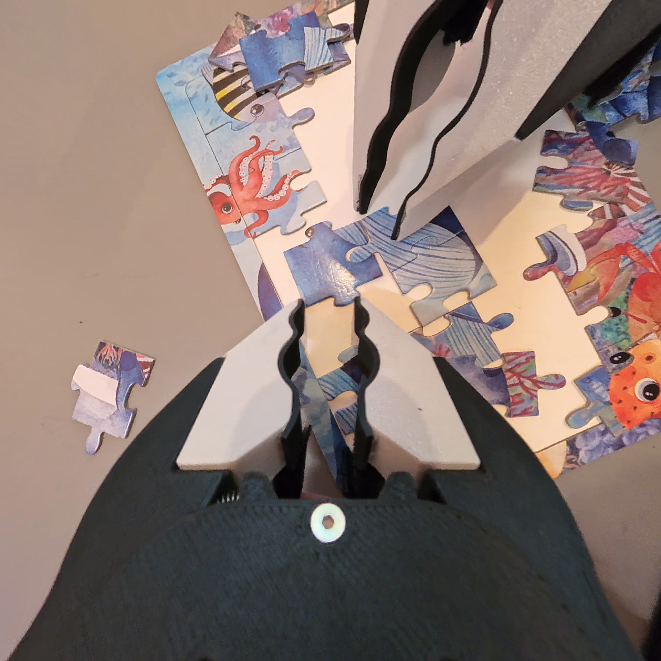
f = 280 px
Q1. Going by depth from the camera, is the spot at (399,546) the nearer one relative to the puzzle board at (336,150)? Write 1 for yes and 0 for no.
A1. 1

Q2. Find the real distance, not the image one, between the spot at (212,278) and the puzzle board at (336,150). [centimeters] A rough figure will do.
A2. around 10 cm

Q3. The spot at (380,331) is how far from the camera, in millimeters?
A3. around 106 mm

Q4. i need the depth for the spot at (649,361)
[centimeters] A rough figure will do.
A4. around 14 cm

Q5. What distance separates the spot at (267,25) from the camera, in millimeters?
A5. around 165 mm

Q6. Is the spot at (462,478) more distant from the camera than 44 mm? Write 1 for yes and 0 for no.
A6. 1

